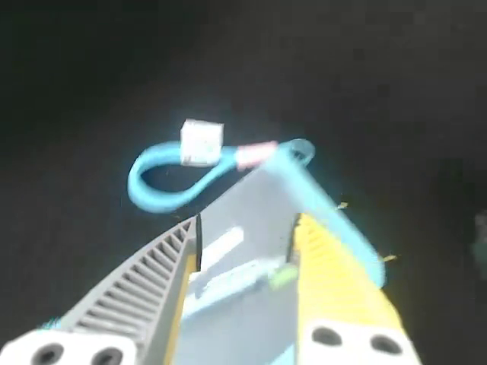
(1) Does a 1.4 cm opening suffice to grasp the white tag across its width?
A: No
B: Yes
Solution: A
(2) How far is the white tag located at (202, 142) located from the pouch located at (243, 282)?
A: 19.4 cm
B: 7.4 cm
C: 12.0 cm
Solution: C
